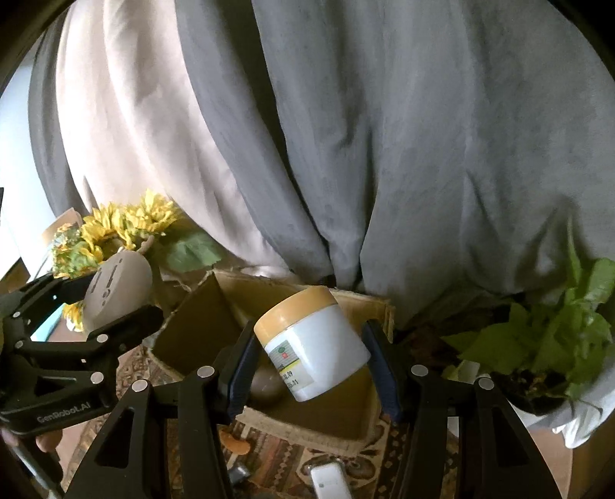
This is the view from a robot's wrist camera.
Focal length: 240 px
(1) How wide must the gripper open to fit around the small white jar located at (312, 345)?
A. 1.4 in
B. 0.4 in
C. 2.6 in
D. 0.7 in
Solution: A
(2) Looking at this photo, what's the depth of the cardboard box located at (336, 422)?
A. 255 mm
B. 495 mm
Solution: A
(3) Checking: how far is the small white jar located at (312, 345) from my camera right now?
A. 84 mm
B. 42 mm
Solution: A
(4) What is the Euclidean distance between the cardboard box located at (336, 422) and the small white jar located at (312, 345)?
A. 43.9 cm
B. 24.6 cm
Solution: B
